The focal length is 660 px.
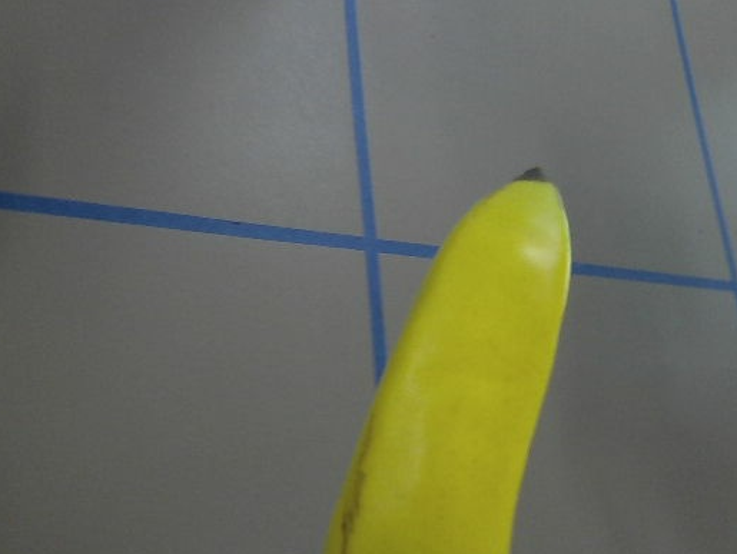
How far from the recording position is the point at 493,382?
0.138 m

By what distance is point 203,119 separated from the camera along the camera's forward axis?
0.424m

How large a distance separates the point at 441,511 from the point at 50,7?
1.301ft

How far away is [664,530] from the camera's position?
0.512 meters

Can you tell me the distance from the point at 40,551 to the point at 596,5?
650 millimetres

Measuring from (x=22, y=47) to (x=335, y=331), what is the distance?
25.1 centimetres

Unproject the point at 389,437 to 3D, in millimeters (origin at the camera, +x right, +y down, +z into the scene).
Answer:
(4, 33, 136)

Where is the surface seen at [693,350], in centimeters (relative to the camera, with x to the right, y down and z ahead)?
(28.3, 6.4, 58.6)

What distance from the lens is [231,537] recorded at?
36.4 cm

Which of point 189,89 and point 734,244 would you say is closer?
point 189,89

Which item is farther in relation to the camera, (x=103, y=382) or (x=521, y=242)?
(x=103, y=382)

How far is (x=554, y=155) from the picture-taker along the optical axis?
57.0cm

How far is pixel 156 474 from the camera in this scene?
0.355 m

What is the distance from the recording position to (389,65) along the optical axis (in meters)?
0.511

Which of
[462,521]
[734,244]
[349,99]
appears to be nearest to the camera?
[462,521]

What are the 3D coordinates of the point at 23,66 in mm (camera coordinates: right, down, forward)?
(-200, -122, 379)

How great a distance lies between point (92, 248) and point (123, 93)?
10.2 centimetres

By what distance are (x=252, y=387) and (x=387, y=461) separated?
0.886 ft

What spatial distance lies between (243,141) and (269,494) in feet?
0.729

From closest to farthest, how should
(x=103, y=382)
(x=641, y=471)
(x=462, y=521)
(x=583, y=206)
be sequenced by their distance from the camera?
(x=462, y=521)
(x=103, y=382)
(x=641, y=471)
(x=583, y=206)

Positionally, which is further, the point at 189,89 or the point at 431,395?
the point at 189,89

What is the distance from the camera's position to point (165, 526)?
0.350 meters

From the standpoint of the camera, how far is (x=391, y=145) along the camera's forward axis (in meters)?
0.490
